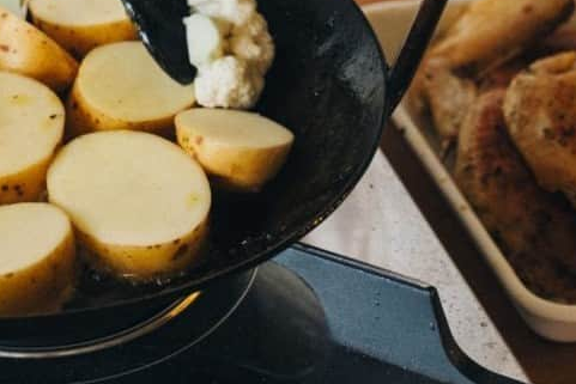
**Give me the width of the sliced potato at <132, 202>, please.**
5.9 cm

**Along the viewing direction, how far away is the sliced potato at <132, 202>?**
72.3 cm

